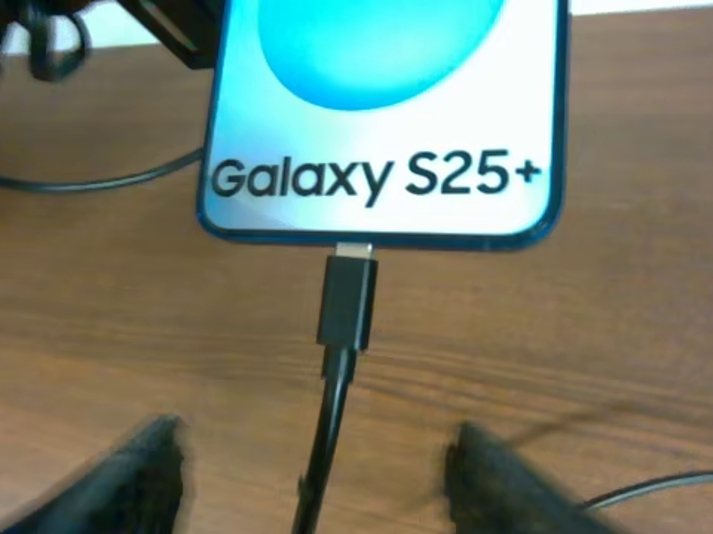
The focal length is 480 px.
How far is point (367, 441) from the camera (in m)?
0.297
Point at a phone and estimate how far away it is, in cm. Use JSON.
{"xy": [386, 128], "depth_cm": 9.6}
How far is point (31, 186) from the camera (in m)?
0.519
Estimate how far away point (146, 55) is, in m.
0.627
